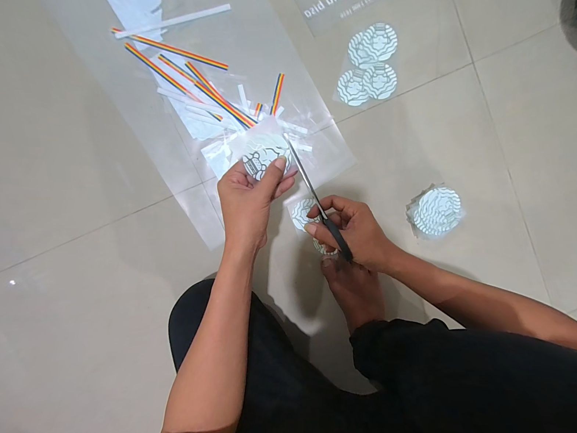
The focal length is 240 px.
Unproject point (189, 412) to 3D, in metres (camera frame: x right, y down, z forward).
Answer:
(-0.119, 0.234, 0.291)

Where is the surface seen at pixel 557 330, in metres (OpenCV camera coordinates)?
(0.319, 0.135, 0.289)

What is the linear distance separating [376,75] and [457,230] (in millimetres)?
368

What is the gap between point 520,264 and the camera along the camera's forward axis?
1.756ft

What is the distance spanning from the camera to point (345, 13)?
0.468m

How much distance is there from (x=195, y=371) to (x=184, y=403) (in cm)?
3.6

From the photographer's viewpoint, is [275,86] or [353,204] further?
[275,86]

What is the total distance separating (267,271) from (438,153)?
1.433ft

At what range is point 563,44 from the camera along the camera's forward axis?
1.629 ft

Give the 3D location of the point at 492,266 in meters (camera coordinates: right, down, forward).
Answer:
(0.444, 0.109, 0.530)

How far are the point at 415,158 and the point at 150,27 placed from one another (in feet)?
1.901

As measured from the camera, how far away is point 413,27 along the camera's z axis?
477 millimetres

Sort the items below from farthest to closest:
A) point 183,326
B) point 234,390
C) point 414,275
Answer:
point 183,326, point 414,275, point 234,390

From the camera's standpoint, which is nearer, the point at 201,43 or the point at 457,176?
the point at 201,43

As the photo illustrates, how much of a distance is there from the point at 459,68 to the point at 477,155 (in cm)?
17.5

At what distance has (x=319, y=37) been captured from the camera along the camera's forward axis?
18.60 inches

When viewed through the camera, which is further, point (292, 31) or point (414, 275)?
point (292, 31)

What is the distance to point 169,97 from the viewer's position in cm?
47.4

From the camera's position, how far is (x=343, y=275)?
1.649 ft

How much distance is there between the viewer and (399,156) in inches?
19.97

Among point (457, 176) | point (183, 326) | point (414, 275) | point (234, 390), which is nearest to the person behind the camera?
point (234, 390)

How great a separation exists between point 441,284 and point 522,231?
14.45 inches

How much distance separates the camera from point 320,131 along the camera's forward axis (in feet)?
1.612
